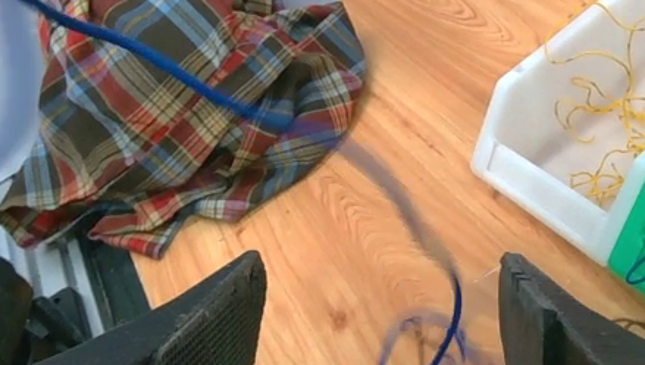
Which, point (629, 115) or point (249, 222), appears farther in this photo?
point (249, 222)

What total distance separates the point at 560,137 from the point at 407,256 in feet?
0.466

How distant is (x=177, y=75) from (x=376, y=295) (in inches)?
9.33

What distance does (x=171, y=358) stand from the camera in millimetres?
91

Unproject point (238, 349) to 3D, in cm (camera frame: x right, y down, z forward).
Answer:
(-1.6, 3.2, 12.4)

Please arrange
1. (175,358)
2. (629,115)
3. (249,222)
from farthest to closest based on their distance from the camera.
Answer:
(249,222) → (629,115) → (175,358)

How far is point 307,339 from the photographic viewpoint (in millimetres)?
433

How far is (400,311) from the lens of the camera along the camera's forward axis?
16.40 inches

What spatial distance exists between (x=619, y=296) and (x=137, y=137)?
1.251ft

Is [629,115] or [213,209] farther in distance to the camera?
[213,209]

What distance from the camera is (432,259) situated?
432 millimetres

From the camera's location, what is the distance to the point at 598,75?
433 mm

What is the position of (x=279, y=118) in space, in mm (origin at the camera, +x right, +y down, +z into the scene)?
(-32, -51, 520)

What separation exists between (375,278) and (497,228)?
9.2 cm

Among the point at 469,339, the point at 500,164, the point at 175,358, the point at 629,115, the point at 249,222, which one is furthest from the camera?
the point at 249,222

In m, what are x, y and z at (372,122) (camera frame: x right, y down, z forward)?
(0.044, -0.051, 0.544)

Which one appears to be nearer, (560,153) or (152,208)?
(560,153)

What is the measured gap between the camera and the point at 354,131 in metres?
0.547

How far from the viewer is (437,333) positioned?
39.6cm

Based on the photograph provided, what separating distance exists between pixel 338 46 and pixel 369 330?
26.9 centimetres

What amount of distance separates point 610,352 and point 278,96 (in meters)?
0.461

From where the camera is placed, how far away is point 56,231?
1.958 feet

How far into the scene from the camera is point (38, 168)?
1.967 feet
